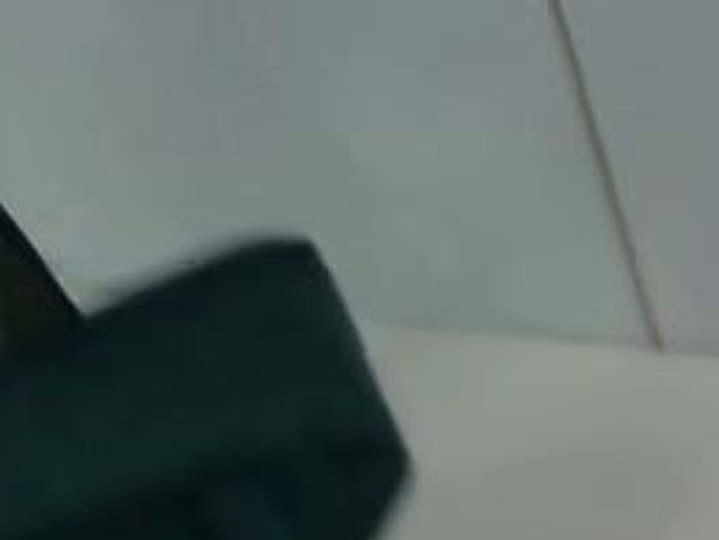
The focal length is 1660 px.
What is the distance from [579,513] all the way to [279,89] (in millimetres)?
170

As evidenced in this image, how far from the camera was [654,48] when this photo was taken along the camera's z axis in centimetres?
44.7

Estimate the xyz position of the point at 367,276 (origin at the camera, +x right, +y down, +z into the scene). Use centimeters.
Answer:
(0.3, 0.2, 57.7)

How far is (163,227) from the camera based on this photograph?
2.061ft

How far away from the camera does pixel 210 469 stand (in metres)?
0.288

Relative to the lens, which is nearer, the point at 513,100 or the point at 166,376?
the point at 166,376

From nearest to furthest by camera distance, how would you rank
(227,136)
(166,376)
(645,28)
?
(166,376), (645,28), (227,136)

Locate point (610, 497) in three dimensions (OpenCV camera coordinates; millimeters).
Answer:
(71, 65, 477)

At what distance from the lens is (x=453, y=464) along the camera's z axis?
1.693 feet

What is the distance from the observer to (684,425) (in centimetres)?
49.4

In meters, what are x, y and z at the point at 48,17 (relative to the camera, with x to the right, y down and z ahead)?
(-0.111, -0.090, 0.592)

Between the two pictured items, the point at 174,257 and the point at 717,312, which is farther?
the point at 174,257

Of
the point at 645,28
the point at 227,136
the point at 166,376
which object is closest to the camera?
the point at 166,376

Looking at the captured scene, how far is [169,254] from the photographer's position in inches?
25.03

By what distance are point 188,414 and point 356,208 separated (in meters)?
0.277

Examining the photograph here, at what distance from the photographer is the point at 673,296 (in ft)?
1.645

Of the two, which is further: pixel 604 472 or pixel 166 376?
pixel 604 472

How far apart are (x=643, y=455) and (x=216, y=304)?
0.225m

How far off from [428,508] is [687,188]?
0.401 ft

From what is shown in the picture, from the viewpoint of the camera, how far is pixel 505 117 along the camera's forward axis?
0.494 meters

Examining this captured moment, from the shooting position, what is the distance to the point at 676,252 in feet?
1.603

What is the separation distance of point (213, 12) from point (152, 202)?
105mm

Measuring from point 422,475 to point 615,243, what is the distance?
93mm
